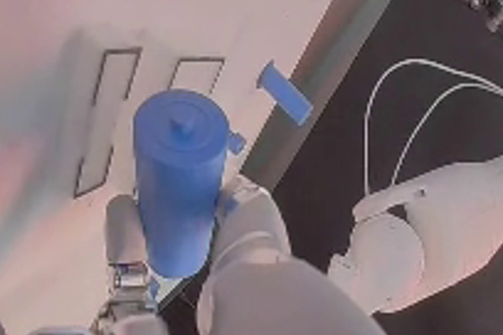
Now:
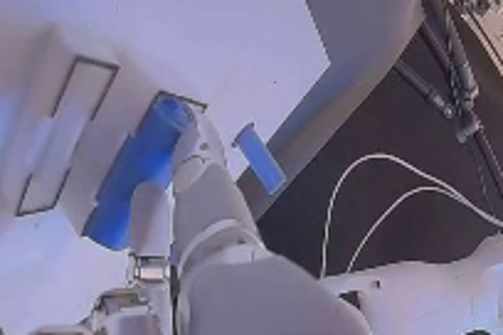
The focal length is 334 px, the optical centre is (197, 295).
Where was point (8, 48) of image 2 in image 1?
[47, 60]
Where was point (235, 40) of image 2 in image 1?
out of view
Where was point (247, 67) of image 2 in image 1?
[258, 11]
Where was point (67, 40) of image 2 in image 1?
[95, 38]
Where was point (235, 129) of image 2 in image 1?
[256, 71]
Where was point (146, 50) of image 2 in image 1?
[162, 25]
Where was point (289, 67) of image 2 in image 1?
out of view
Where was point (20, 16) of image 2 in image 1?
[52, 32]
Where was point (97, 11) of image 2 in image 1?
[114, 7]
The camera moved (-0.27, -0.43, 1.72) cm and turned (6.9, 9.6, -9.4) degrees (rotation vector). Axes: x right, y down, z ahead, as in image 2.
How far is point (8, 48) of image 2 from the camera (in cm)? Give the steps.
In image 1: (47, 60)
Lens distortion: too large to triangulate
Estimated depth: about 7.3 cm
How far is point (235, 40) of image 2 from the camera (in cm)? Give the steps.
In image 1: out of view, so can't triangulate
Estimated depth: about 15.0 cm
